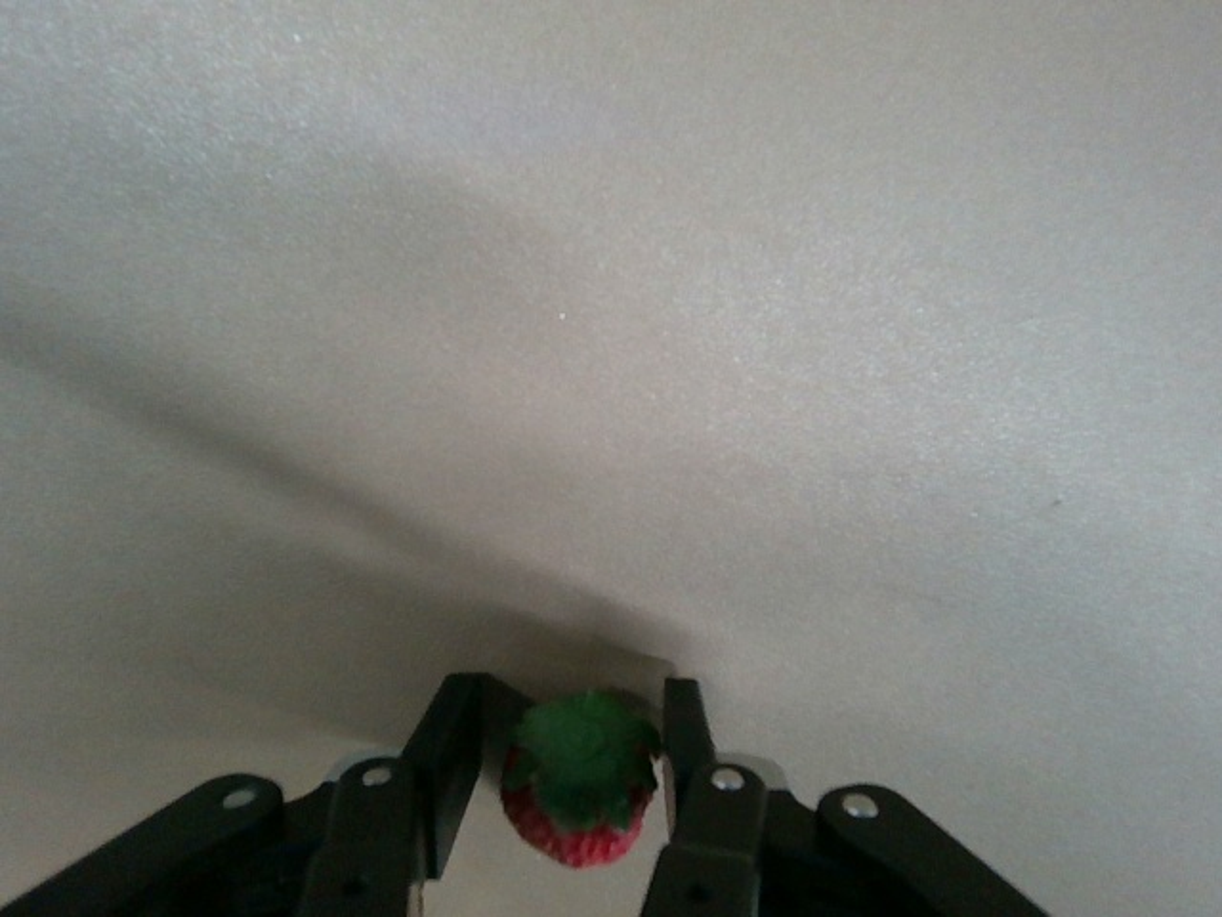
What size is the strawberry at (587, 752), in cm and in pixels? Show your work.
True size ≈ 3.1 cm
Edges: (550, 856), (608, 695)
Size in pixels = √((608 - 550)² + (856 - 695)²) = 171 px
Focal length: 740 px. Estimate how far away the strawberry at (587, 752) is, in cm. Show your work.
Distance = focal length · true size / size in pixels = 740 · 3.1 / 171 = 13.4 cm
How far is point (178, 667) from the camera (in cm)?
14.8
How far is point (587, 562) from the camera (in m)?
0.150
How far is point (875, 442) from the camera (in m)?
0.150
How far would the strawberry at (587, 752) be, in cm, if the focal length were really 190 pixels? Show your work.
Distance = focal length · true size / size in pixels = 190 · 3.1 / 171 = 3.4 cm
